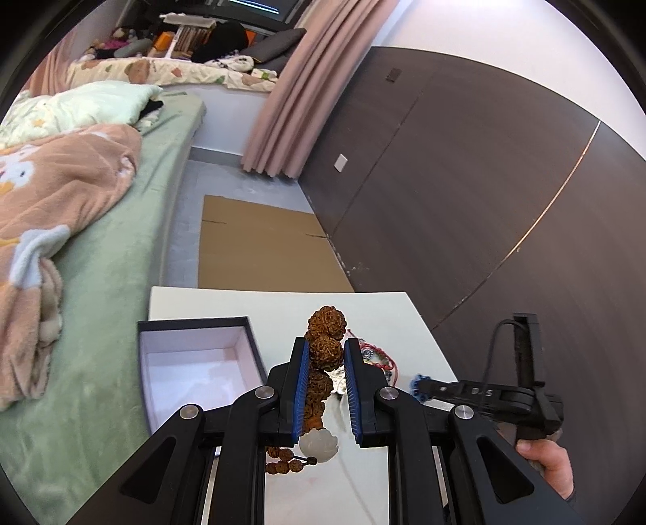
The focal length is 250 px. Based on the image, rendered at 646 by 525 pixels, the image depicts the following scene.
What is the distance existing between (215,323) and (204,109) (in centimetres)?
145.9

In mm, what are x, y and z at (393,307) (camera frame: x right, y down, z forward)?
(123, 48, 438)

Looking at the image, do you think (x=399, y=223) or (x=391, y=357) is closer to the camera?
(x=391, y=357)

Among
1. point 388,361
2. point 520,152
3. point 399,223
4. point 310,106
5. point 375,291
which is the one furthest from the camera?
point 310,106

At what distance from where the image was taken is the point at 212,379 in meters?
0.216

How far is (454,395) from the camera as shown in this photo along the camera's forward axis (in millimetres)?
200

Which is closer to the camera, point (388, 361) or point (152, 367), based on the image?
point (152, 367)

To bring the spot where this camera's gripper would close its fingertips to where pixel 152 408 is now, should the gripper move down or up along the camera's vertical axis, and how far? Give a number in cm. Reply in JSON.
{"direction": "down", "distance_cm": 7.9}

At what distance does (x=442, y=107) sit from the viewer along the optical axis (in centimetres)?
74.7

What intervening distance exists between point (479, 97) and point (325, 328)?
102.7 centimetres

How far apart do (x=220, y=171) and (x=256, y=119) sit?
0.417m

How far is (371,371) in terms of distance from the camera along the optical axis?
9.4 centimetres

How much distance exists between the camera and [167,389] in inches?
7.20

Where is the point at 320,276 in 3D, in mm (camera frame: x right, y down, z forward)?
(-20, -19, 1129)

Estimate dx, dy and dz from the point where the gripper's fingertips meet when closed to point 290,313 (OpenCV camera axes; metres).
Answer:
(-0.045, 0.009, 0.195)

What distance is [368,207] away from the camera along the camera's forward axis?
1112 mm

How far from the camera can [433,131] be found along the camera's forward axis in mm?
798

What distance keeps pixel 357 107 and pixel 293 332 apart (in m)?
1.421

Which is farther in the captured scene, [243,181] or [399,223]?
[243,181]

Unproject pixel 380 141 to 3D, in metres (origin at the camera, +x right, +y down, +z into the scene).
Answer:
(0.266, -0.676, 1.050)

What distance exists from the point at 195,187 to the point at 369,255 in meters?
1.000

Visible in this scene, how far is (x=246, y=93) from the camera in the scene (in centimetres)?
115.7

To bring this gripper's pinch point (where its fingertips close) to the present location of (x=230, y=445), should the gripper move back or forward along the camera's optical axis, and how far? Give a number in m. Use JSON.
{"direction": "back", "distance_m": 0.079}

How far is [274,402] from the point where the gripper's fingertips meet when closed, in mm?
59

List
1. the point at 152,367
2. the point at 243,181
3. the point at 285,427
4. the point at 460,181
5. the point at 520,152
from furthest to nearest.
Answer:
1. the point at 243,181
2. the point at 460,181
3. the point at 520,152
4. the point at 152,367
5. the point at 285,427

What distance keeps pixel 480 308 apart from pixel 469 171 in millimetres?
460

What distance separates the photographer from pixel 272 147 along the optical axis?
1.374 m
